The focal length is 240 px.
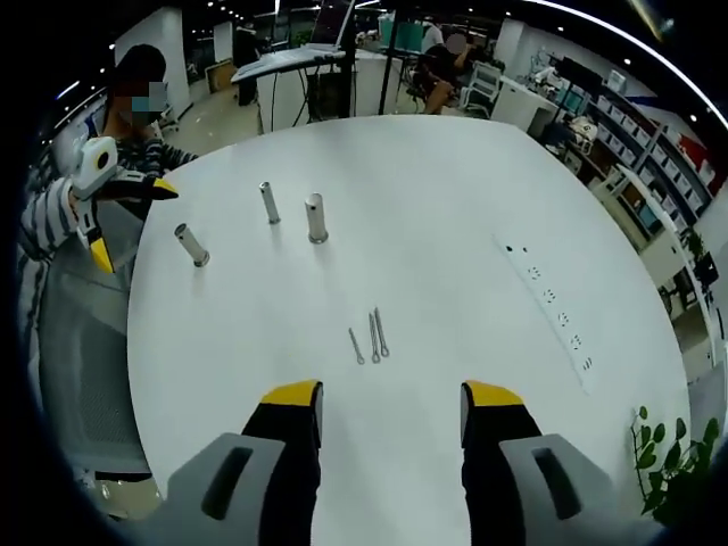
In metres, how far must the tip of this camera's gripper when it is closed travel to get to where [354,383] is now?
0.101

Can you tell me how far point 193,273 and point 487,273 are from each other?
0.394 m

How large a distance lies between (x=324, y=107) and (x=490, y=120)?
2.284 meters

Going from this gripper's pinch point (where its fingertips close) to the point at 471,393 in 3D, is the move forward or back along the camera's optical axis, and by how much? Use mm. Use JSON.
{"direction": "back", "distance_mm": 37}

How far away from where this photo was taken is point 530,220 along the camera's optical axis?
37.7cm

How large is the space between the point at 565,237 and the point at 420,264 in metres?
0.341

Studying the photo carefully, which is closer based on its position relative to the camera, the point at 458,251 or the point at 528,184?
the point at 458,251

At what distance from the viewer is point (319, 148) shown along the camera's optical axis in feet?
1.370

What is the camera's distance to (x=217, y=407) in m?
0.179

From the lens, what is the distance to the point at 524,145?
1.967 feet

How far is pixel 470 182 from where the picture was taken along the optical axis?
0.408 m

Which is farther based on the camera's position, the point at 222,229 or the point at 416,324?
the point at 222,229

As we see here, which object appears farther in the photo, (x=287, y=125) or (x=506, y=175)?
(x=287, y=125)

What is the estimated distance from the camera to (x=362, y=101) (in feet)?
5.256

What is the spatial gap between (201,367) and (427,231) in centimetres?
33.1

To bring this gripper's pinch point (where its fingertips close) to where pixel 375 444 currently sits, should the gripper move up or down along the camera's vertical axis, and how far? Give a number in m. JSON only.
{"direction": "down", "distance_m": 0.092}

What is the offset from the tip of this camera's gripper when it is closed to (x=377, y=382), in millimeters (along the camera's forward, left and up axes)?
(92, 6, -39)

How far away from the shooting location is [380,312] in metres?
0.256

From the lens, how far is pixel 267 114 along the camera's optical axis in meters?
1.497

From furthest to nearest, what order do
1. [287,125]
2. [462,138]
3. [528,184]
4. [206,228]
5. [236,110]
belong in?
[236,110] > [287,125] > [462,138] > [528,184] > [206,228]

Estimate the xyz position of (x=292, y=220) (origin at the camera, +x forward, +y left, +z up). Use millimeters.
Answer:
(312, 119, 80)

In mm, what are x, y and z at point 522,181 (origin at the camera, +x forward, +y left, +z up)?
(452, -331, 223)

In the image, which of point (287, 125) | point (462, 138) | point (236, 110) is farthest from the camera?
point (236, 110)

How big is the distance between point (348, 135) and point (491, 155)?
0.347 meters

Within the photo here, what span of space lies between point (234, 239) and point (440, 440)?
34.7 cm

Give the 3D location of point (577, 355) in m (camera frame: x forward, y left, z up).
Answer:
(0.246, -0.285, -0.111)

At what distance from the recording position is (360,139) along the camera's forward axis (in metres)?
0.448
